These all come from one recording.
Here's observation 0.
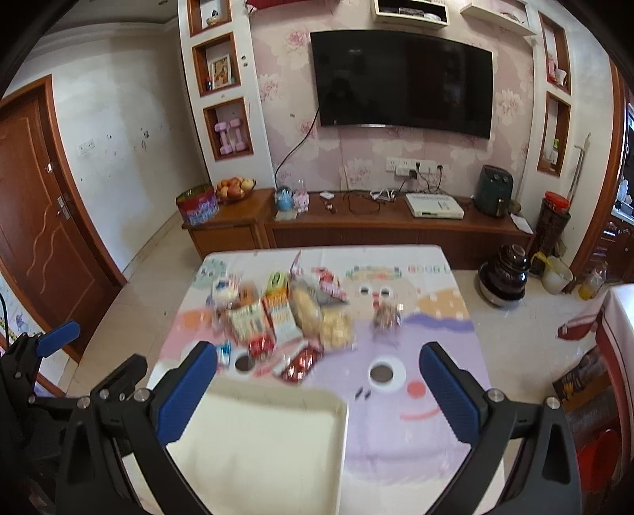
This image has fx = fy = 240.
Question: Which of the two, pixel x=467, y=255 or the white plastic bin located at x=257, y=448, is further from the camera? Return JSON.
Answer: {"result": "pixel x=467, y=255"}

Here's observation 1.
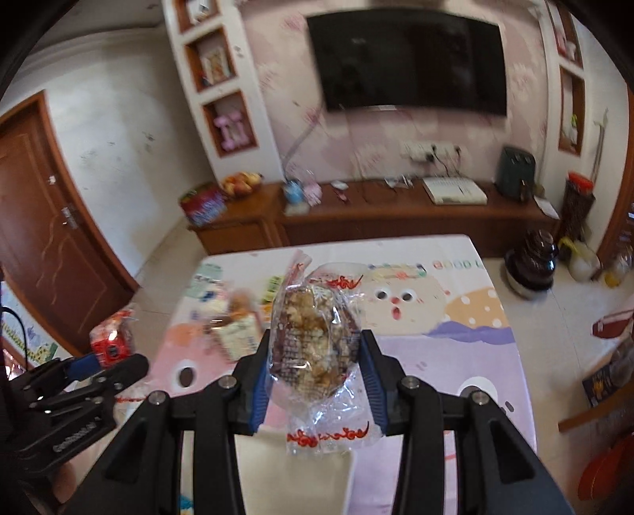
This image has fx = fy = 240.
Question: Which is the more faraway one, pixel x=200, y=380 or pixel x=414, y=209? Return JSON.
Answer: {"result": "pixel x=414, y=209"}

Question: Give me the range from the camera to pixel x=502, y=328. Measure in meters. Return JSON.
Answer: {"result_m": 0.31}

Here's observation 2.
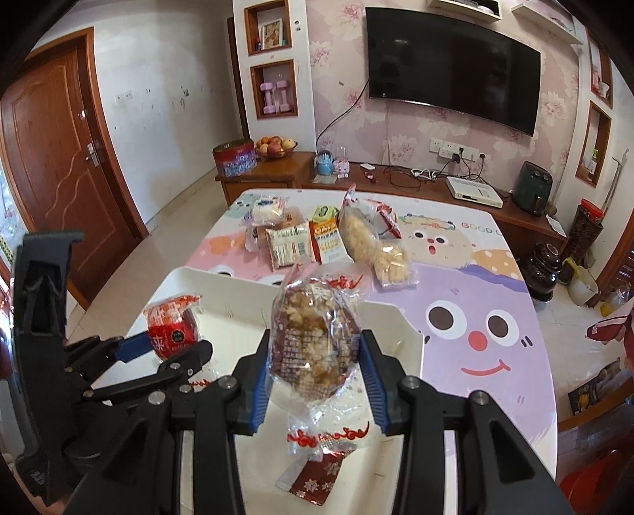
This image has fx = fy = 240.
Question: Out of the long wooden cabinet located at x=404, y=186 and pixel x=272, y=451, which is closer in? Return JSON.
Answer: {"result": "pixel x=272, y=451"}

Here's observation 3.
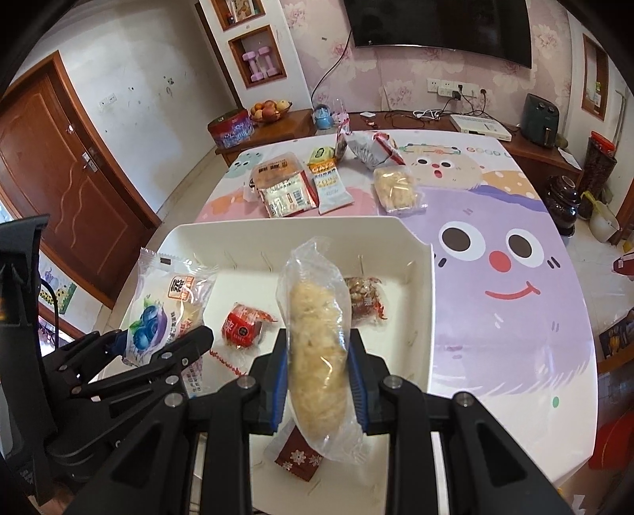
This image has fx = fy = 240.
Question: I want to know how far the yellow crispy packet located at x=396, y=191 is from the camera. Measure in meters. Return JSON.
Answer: {"result_m": 0.31}

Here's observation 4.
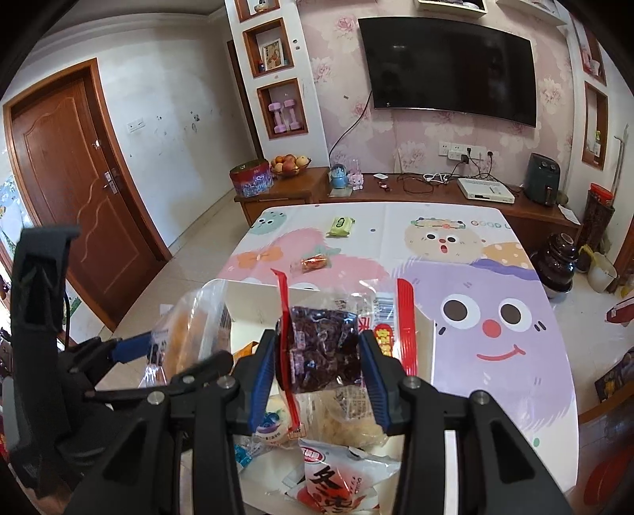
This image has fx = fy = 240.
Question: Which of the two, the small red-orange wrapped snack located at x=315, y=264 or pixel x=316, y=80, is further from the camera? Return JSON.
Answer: {"result": "pixel x=316, y=80"}

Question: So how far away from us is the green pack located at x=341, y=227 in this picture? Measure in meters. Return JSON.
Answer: {"result_m": 0.52}

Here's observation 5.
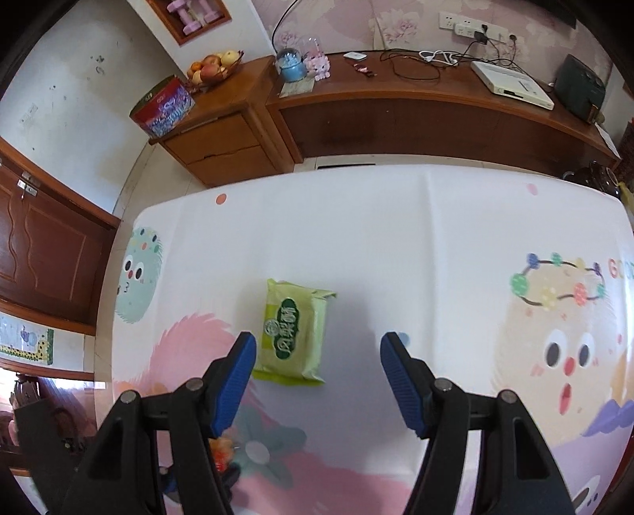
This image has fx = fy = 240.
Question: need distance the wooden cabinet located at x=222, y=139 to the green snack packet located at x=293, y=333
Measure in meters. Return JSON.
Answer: {"result_m": 0.89}

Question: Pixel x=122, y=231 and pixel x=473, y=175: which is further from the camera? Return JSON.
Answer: {"result": "pixel x=122, y=231"}

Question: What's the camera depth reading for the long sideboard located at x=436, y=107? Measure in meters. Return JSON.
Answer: {"result_m": 0.63}

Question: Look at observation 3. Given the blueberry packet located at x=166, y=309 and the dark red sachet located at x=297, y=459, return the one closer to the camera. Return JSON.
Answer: {"result": "blueberry packet"}

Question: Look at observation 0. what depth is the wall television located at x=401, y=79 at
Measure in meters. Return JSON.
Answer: {"result_m": 0.97}

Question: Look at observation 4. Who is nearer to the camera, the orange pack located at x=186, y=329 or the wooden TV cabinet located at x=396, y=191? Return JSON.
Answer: {"result": "orange pack"}

